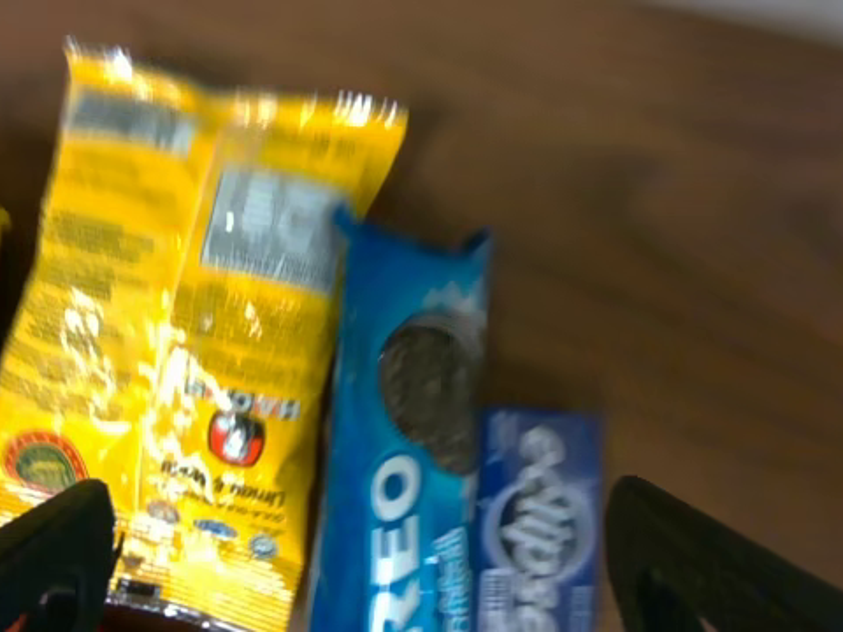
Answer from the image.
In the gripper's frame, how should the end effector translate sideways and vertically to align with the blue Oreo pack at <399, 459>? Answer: right: 1.3 cm, down: 3.0 cm
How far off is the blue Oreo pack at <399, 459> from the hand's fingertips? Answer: 6.3 cm
